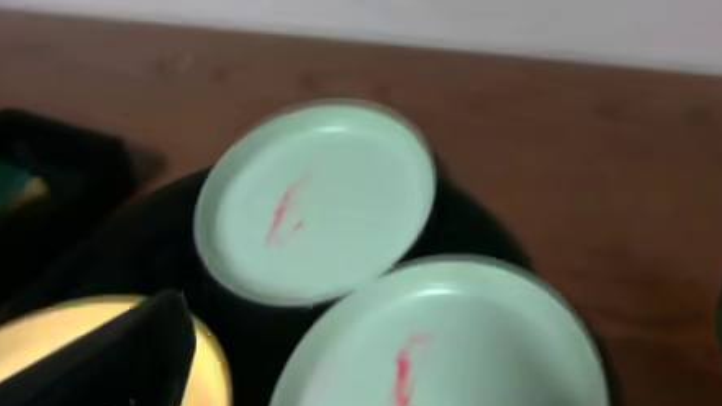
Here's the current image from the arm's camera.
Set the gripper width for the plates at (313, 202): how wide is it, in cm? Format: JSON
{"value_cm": 18.4}

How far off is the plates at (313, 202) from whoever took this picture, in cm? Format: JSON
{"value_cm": 42.1}

